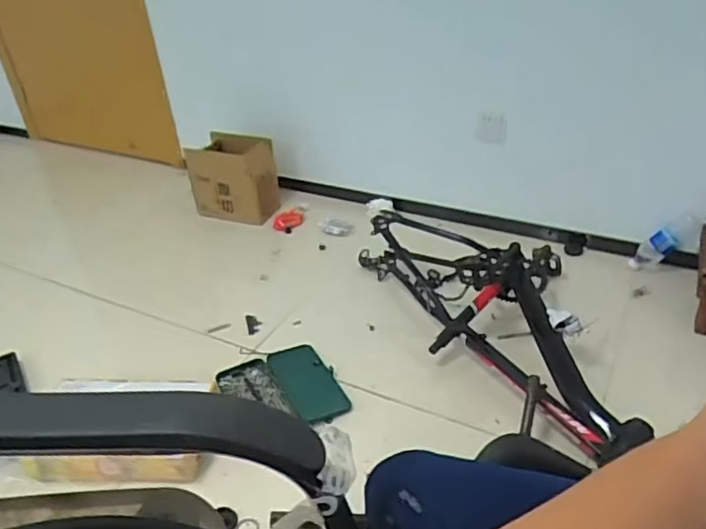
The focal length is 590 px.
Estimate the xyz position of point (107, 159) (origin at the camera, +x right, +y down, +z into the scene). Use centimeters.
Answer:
(-99.3, -42.4, 243.1)

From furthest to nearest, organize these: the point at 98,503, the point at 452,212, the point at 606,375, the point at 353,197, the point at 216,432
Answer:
the point at 353,197
the point at 452,212
the point at 606,375
the point at 98,503
the point at 216,432

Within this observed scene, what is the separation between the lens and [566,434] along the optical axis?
119.6 cm

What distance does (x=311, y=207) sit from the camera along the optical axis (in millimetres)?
2001

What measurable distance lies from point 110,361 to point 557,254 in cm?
129.3

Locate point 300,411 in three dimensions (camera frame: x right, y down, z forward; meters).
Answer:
(-0.111, 0.309, 1.255)

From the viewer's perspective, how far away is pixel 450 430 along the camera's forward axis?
50.63 inches

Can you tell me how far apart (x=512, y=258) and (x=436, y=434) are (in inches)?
18.62

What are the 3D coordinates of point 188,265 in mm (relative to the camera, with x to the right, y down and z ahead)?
(-514, 4, 1873)

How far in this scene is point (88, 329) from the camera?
1.69 m

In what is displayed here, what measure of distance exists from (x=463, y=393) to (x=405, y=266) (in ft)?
1.35

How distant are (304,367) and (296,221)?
66.9 centimetres

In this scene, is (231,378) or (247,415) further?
(231,378)

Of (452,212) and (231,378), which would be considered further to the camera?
(452,212)

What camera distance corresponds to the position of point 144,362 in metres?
1.52

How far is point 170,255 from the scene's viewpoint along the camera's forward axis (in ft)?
6.09

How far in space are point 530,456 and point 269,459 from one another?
2.546ft

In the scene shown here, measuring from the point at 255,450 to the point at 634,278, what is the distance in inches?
56.63

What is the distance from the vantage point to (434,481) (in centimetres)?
54.1

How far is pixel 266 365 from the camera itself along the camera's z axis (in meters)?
1.40

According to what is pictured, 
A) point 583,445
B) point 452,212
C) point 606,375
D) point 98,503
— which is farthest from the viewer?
point 452,212

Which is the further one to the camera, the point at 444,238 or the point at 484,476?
the point at 444,238

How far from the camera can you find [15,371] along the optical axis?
1.42m
